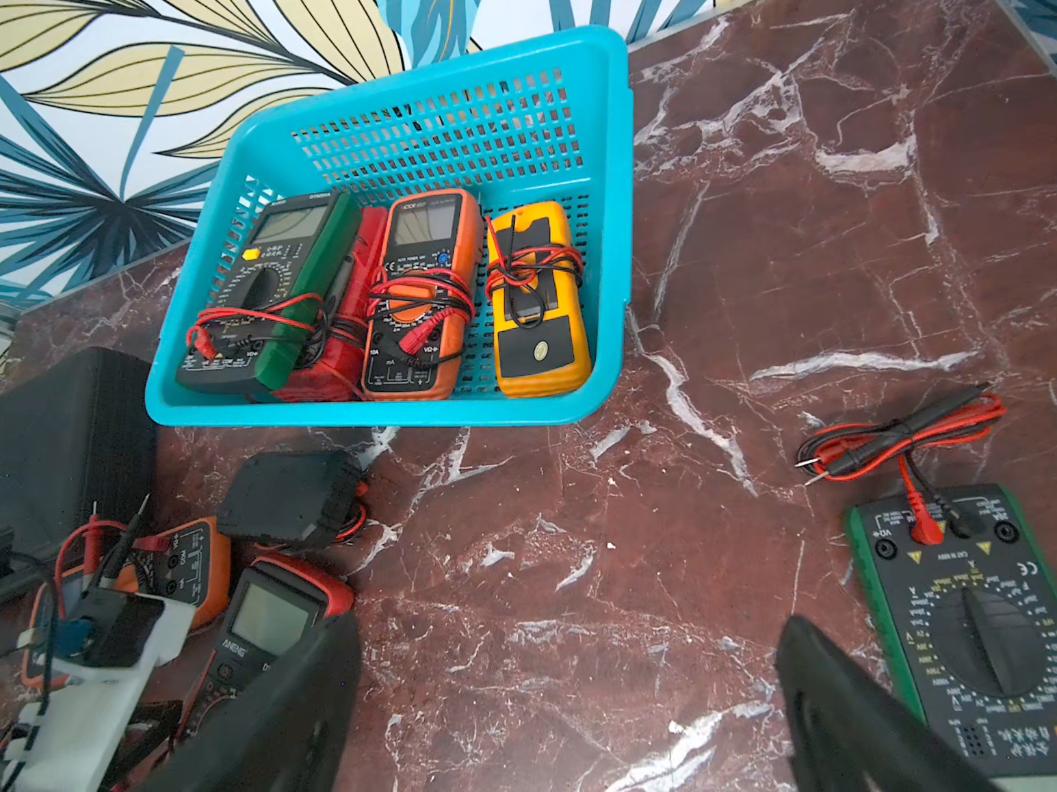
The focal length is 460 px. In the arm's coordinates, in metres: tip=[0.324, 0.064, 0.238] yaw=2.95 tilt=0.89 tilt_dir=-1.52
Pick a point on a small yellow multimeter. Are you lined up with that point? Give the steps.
Small yellow multimeter: pixel (537, 266)
Going straight down, the gripper lands at: (662, 601)
Offset right in the image ~ -0.070 m
Offset up in the image ~ 0.212 m
Image right, in the arm's axes = (cos(yaw), sin(yaw)) = (cos(2.95), sin(2.95)) = (-0.982, 0.190)
Image up, in the arm's axes = (-sin(yaw), cos(yaw)) = (-0.190, -0.982)
Move = offset right * image right + offset up * image up = -0.070 * (-0.982, 0.190) + 0.212 * (-0.190, -0.982) = (0.028, -0.221) m
New position = tip + move = (0.324, 0.064) + (0.028, -0.221) = (0.352, -0.157) m
Distance to move = sqrt(0.028**2 + (-0.221)**2) = 0.223 m
Lined up (within 0.02 m)? 0.223 >= 0.02, so no
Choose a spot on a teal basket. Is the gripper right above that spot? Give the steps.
Teal basket: pixel (510, 123)
Going straight down, the gripper lands at: (662, 601)
Offset right in the image ~ -0.090 m
Offset up in the image ~ 0.333 m
Image right, in the arm's axes = (cos(yaw), sin(yaw)) = (cos(2.95), sin(2.95)) = (-0.982, 0.190)
Image up, in the arm's axes = (-sin(yaw), cos(yaw)) = (-0.190, -0.982)
Move = offset right * image right + offset up * image up = -0.090 * (-0.982, 0.190) + 0.333 * (-0.190, -0.982) = (0.025, -0.344) m
New position = tip + move = (0.324, 0.064) + (0.025, -0.344) = (0.349, -0.280) m
Distance to move = sqrt(0.025**2 + (-0.344)**2) = 0.345 m
Lined up (within 0.02 m)? 0.345 >= 0.02, so no
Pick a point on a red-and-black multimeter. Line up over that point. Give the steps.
Red-and-black multimeter: pixel (286, 594)
Going straight down, the gripper lands at: (662, 601)
Offset right in the image ~ -0.270 m
Offset up in the image ~ 0.001 m
Image right, in the arm's axes = (cos(yaw), sin(yaw)) = (cos(2.95), sin(2.95)) = (-0.982, 0.190)
Image up, in the arm's axes = (-sin(yaw), cos(yaw)) = (-0.190, -0.982)
Move = offset right * image right + offset up * image up = -0.270 * (-0.982, 0.190) + 0.001 * (-0.190, -0.982) = (0.265, -0.052) m
New position = tip + move = (0.324, 0.064) + (0.265, -0.052) = (0.589, 0.012) m
Distance to move = sqrt(0.265**2 + (-0.052)**2) = 0.270 m
Lined up before the move (within 0.02 m)? 0.270 >= 0.02, so no
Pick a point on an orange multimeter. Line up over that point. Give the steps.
Orange multimeter: pixel (423, 306)
Going straight down, the gripper lands at: (662, 601)
Offset right in the image ~ -0.162 m
Offset up in the image ~ 0.194 m
Image right, in the arm's axes = (cos(yaw), sin(yaw)) = (cos(2.95), sin(2.95)) = (-0.982, 0.190)
Image up, in the arm's axes = (-sin(yaw), cos(yaw)) = (-0.190, -0.982)
Move = offset right * image right + offset up * image up = -0.162 * (-0.982, 0.190) + 0.194 * (-0.190, -0.982) = (0.122, -0.221) m
New position = tip + move = (0.324, 0.064) + (0.122, -0.221) = (0.446, -0.157) m
Distance to move = sqrt(0.122**2 + (-0.221)**2) = 0.252 m
Lined up before the move (within 0.02 m)? 0.252 >= 0.02, so no
